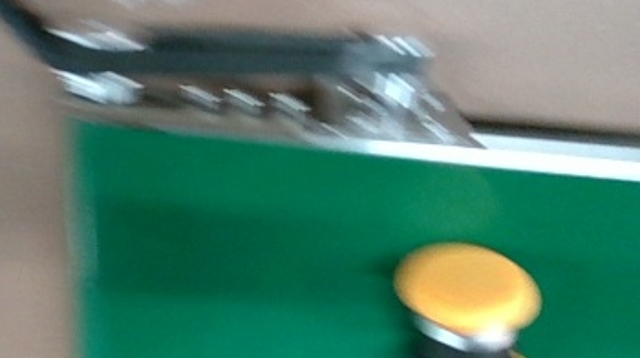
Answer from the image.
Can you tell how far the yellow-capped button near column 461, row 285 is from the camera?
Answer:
~23.2 centimetres
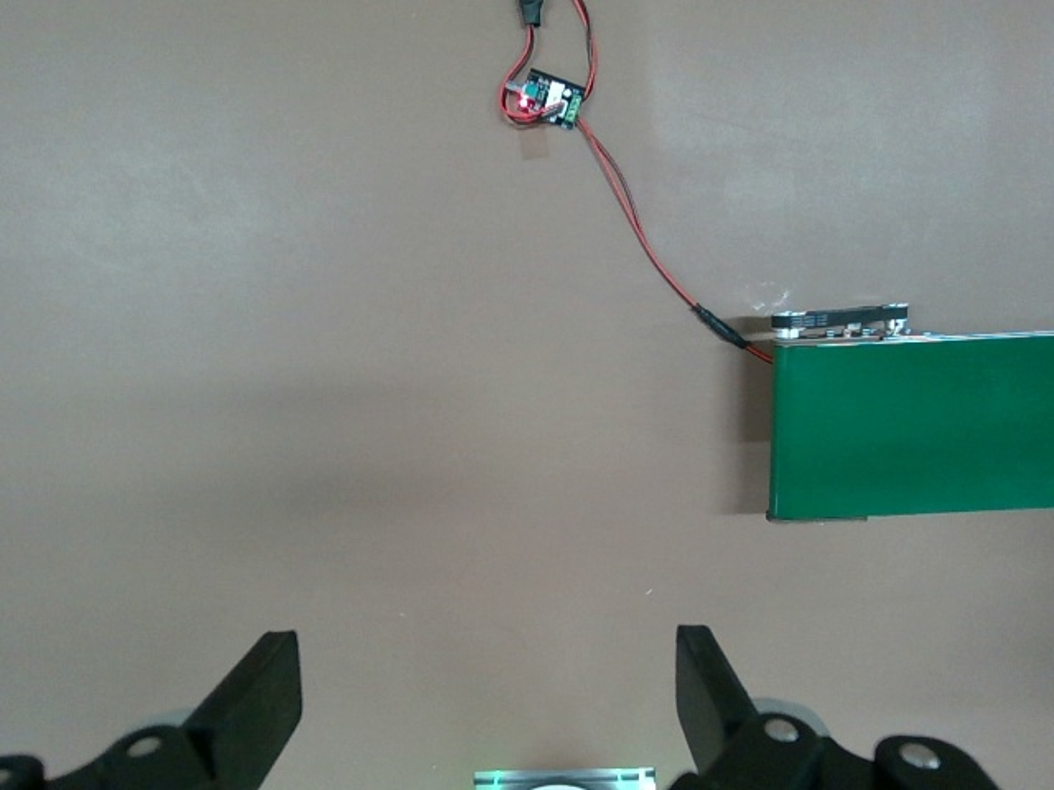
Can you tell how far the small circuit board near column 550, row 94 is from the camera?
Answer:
~52.9 centimetres
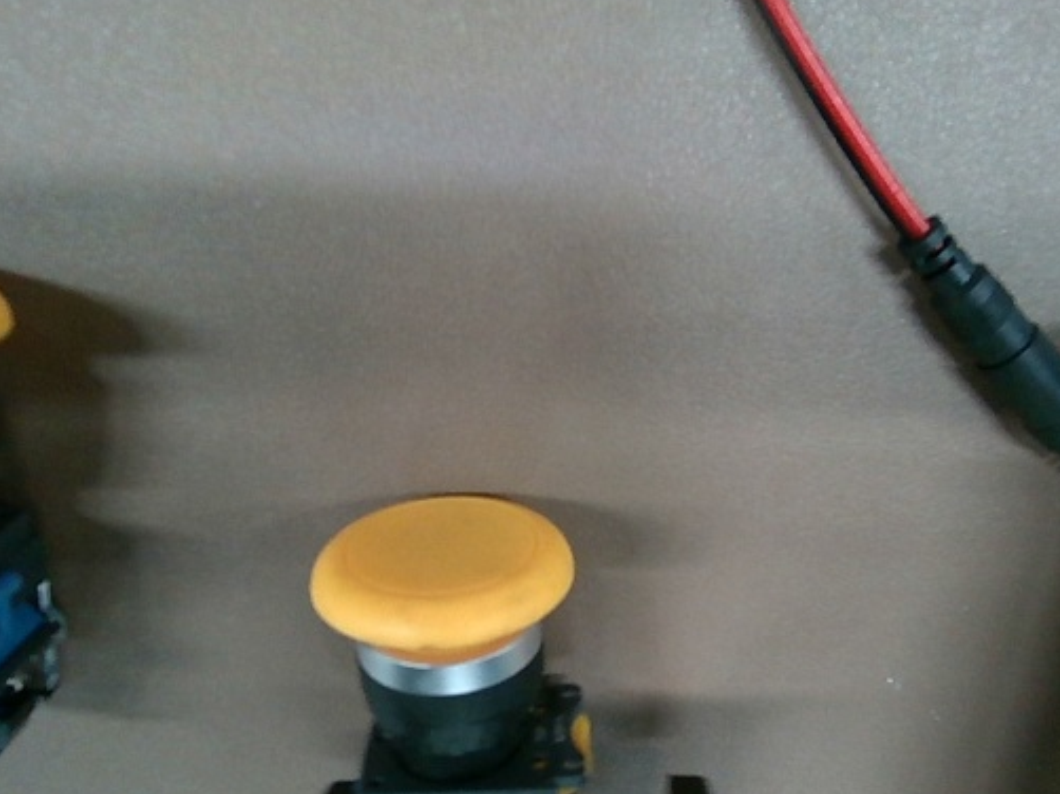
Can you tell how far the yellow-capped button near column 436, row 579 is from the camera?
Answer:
~11.6 centimetres
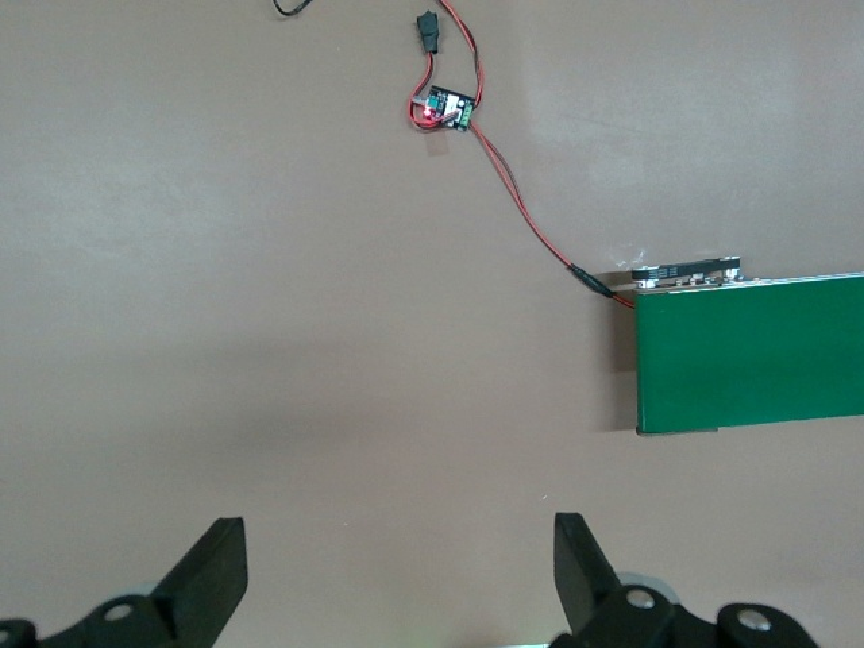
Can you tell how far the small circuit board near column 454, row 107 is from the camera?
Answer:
~55.3 centimetres
